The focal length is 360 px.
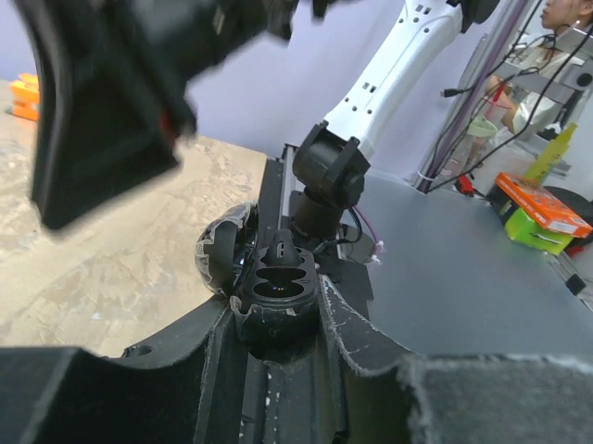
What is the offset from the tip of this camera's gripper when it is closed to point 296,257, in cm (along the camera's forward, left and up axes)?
(-1.4, -0.6, 1.2)

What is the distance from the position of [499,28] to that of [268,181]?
471mm

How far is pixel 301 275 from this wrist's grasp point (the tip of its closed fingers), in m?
0.02

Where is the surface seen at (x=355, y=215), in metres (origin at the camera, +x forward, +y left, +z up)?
(0.555, -0.081, 0.014)

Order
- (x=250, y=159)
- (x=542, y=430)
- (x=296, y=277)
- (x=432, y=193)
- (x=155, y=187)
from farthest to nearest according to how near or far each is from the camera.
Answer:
(x=432, y=193)
(x=250, y=159)
(x=155, y=187)
(x=296, y=277)
(x=542, y=430)

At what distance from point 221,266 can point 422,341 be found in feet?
1.22

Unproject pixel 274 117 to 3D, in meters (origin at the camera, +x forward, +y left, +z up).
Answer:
(0.714, 0.055, 0.212)

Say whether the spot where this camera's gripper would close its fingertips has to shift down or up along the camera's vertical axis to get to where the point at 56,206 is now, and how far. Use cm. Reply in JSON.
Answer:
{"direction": "up", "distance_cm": 3.4}

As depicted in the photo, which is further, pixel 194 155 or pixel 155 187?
pixel 194 155

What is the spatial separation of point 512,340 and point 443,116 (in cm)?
44.2

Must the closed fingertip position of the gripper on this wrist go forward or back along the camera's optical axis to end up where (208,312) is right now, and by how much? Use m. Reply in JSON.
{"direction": "back", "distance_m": 0.047}

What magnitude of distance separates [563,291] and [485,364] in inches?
28.19

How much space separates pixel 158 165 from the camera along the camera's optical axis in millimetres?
208

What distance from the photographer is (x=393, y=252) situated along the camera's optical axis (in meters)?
0.55

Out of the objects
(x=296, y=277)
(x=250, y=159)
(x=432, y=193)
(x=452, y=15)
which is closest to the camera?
(x=296, y=277)

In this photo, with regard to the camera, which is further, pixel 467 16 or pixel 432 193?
pixel 432 193

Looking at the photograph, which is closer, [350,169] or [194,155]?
[350,169]

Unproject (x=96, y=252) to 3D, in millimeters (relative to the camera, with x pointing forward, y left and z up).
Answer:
(383, 220, -29)

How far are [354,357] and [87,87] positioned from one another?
0.575 ft

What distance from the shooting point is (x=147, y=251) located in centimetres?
40.6

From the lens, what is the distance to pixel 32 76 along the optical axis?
563mm

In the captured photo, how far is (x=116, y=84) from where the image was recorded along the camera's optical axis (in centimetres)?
17.4

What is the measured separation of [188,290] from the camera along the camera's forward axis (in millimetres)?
380

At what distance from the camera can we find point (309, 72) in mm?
666

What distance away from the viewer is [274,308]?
10.0 centimetres

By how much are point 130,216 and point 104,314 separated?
15.1 centimetres

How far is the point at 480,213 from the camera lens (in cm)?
76.5
